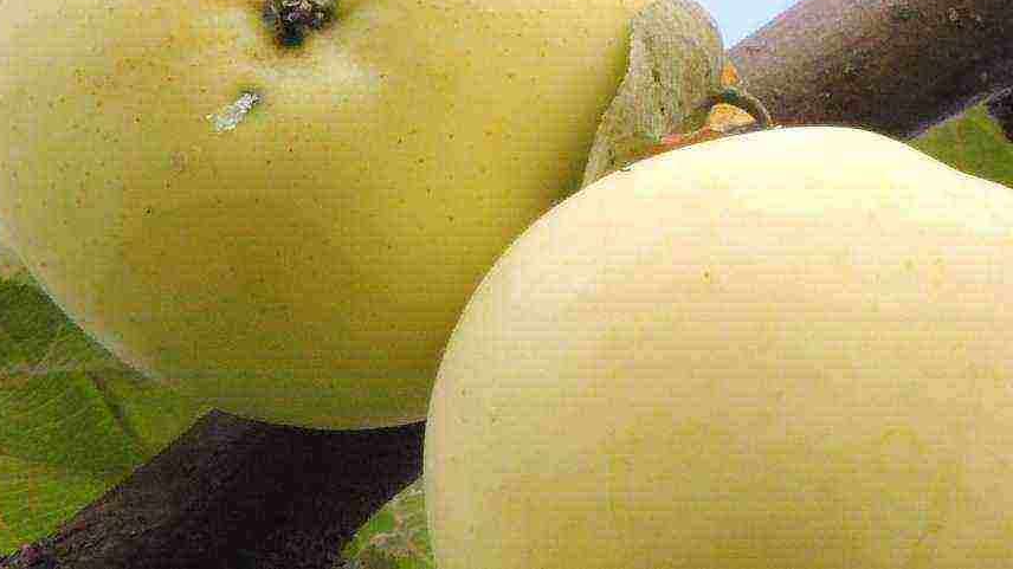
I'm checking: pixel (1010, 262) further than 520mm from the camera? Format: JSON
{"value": false}
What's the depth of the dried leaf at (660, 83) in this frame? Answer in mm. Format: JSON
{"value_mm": 236}
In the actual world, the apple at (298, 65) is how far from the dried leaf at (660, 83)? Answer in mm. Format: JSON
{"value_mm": 37}
